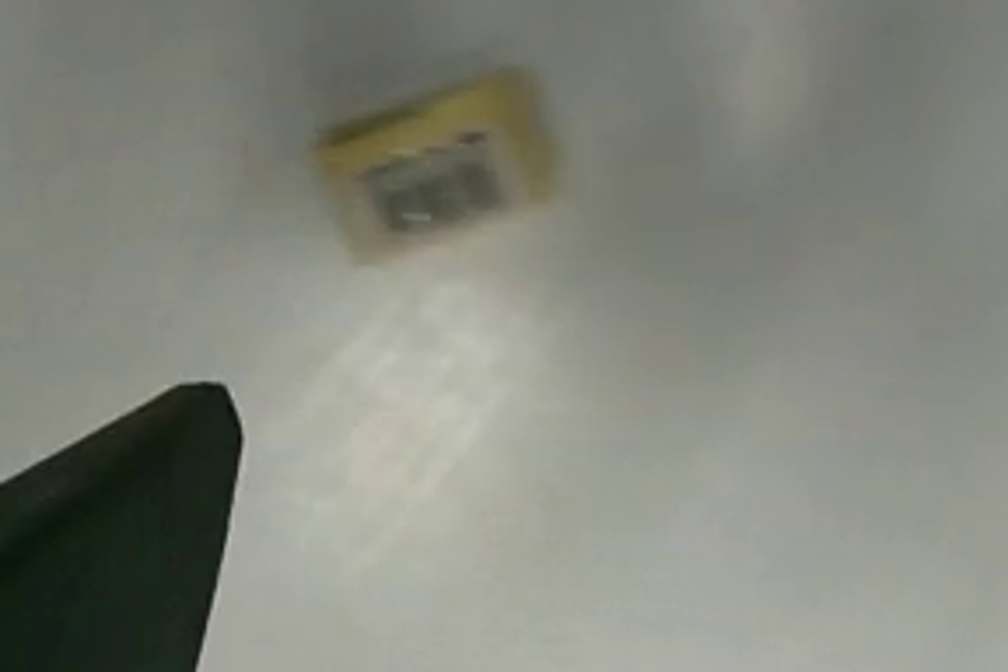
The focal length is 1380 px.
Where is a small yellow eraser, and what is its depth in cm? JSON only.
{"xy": [449, 162], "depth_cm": 22.0}
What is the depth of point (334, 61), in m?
0.22
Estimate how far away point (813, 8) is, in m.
0.22
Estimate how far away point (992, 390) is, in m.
0.24
